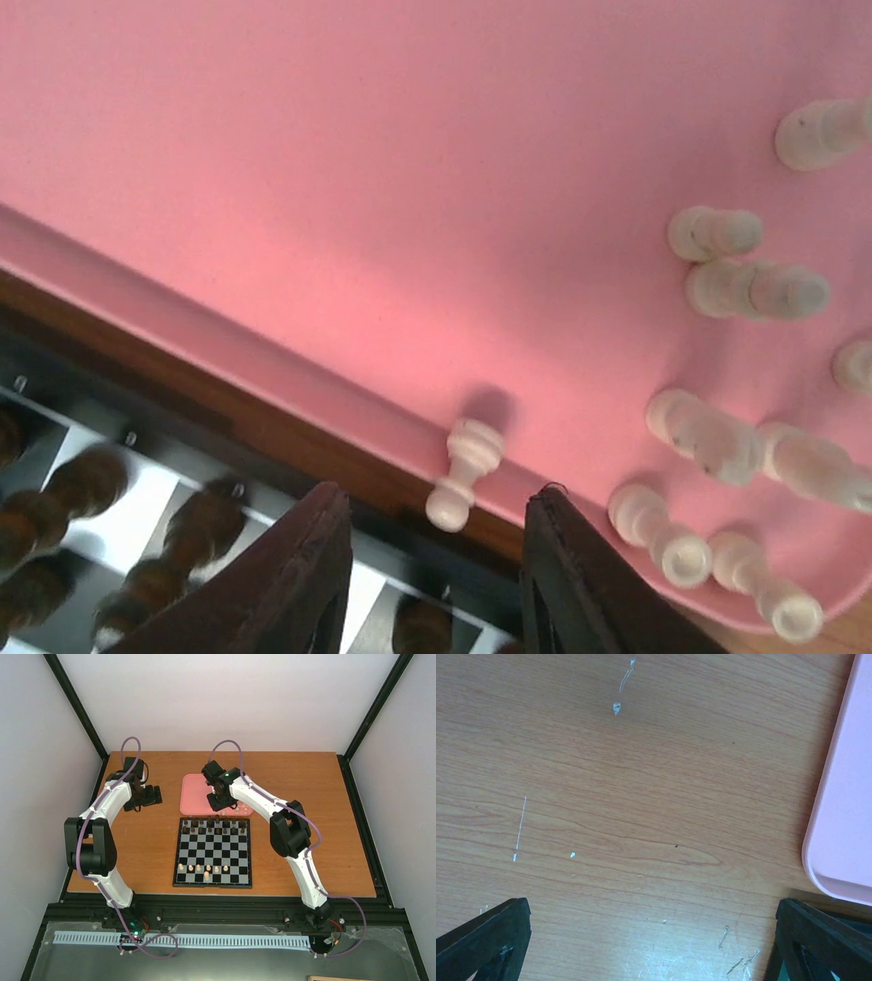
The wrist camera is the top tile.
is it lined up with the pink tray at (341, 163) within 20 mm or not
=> no
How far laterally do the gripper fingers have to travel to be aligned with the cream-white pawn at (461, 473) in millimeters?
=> right: 5 mm
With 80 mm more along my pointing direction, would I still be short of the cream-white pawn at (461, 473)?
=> no
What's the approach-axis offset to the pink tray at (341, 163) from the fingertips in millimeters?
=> 81 mm
